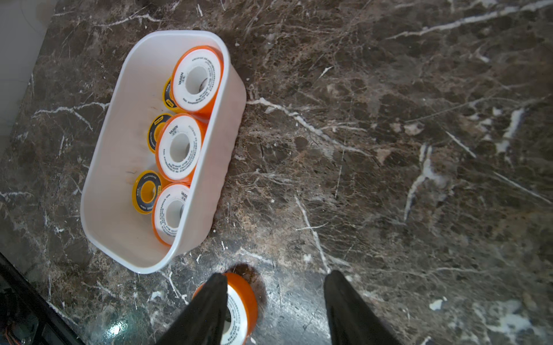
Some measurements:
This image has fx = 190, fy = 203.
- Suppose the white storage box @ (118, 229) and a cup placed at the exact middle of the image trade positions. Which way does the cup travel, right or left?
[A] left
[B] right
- [A]
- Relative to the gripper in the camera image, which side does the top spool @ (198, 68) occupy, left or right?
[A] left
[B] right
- [A]
